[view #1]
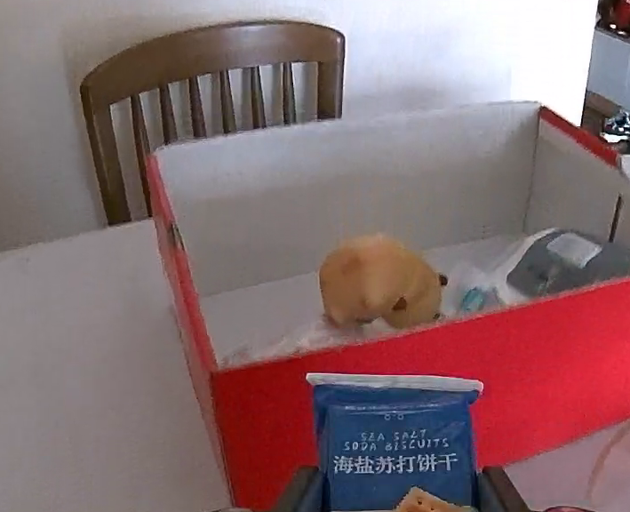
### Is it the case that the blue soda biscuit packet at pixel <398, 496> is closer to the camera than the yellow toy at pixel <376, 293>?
Yes

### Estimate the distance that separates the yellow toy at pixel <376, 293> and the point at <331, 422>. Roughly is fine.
Around 0.18 m

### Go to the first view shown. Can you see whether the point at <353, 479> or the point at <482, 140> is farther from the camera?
The point at <482, 140>

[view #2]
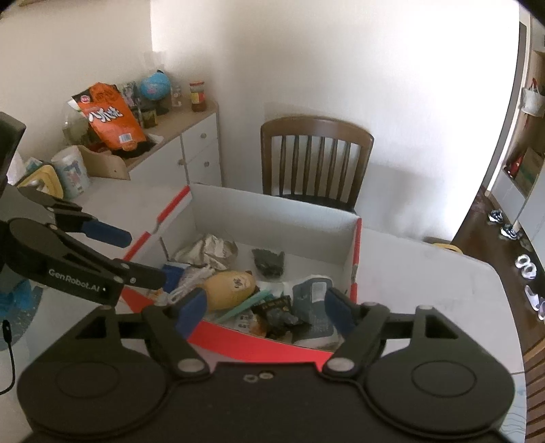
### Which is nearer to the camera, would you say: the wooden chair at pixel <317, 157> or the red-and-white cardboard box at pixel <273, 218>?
The red-and-white cardboard box

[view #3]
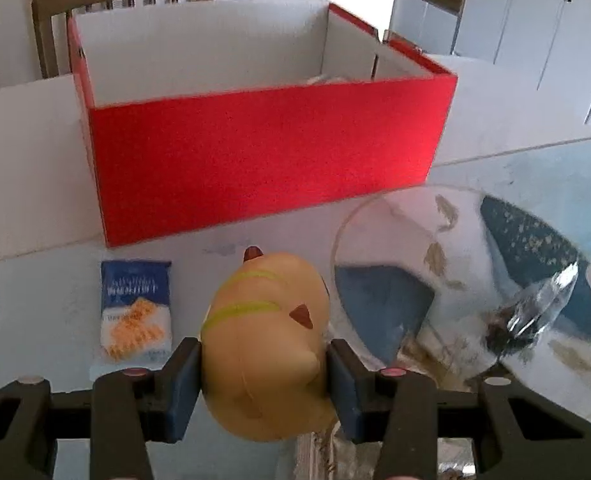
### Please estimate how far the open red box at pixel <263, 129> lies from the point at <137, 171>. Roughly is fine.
Around 0.08 m

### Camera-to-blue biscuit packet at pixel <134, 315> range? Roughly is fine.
Around 0.26 m

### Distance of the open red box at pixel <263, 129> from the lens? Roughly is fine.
Around 0.30 m

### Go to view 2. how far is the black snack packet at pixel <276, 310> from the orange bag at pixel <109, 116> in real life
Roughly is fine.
Around 0.65 m

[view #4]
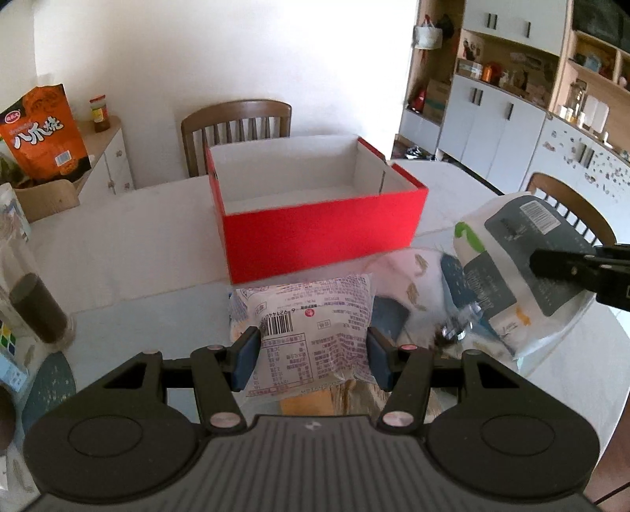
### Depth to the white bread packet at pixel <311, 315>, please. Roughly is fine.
Around 0.14 m

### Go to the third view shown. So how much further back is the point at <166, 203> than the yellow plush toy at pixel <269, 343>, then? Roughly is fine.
Around 0.18 m

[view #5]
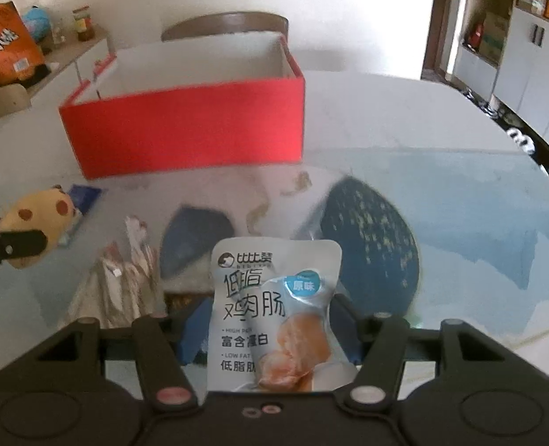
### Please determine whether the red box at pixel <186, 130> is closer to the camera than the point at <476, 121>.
Yes

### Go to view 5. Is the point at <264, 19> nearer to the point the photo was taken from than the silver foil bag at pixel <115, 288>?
No

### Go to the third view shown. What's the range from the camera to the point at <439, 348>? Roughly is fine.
Around 0.29 m

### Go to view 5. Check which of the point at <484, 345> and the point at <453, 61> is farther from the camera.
The point at <453, 61>

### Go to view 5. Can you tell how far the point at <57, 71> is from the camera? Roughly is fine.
Around 0.70 m

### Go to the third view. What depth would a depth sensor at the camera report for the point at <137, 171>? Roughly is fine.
Around 0.28 m

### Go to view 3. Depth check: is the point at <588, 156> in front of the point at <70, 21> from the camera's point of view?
No

